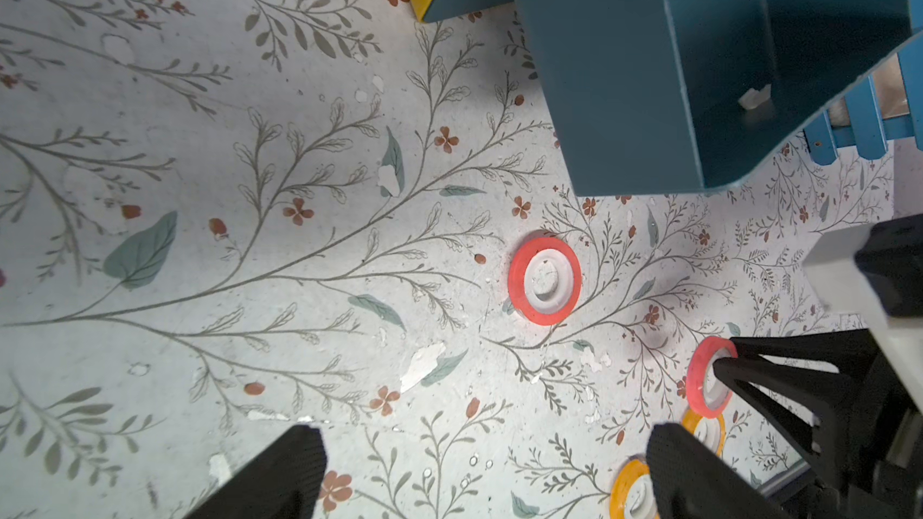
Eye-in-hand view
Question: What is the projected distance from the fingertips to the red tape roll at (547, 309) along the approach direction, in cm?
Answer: Roughly 13.3 centimeters.

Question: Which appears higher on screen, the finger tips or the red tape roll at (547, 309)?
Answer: In the shot, the red tape roll at (547, 309) appears higher than the finger tips.

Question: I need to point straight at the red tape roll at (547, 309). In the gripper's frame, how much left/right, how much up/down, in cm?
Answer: Shift 3.4 centimeters to the right and 6.1 centimeters down.

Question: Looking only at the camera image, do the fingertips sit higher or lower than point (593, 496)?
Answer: The fingertips are higher in the camera image.

